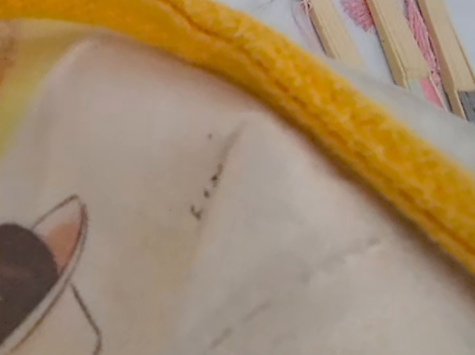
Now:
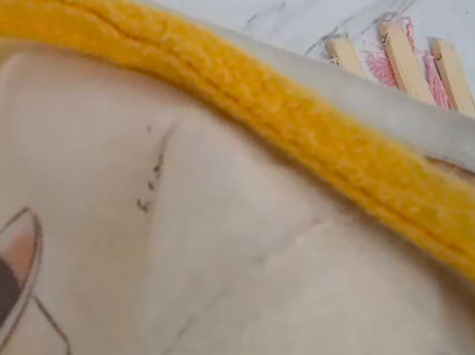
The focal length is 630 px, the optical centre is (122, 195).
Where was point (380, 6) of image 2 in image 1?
out of view
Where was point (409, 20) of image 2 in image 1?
out of view
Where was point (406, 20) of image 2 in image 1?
out of view
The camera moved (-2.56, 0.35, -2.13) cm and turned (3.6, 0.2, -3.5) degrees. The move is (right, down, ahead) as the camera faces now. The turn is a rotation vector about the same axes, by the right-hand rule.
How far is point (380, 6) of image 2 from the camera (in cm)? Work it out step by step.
In image 1: out of view, so can't triangulate
Depth by eye ≈ 54.3 cm
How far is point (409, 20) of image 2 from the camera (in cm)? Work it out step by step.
In image 1: out of view, so can't triangulate
Depth by eye ≈ 54.8 cm
